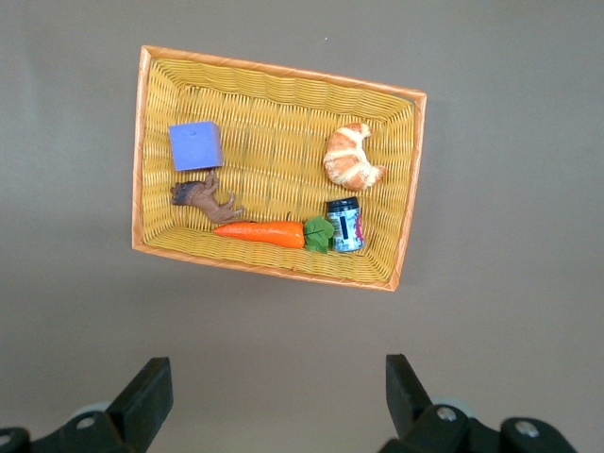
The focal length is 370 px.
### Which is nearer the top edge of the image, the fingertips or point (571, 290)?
Point (571, 290)

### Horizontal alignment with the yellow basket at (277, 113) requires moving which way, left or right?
left

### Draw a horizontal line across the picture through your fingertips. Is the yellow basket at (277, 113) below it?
No

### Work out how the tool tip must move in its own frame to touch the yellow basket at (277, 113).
Left: 2.5 centimeters / up: 18.5 centimeters / forward: 40.8 centimeters

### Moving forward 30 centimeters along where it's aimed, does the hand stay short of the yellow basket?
Yes

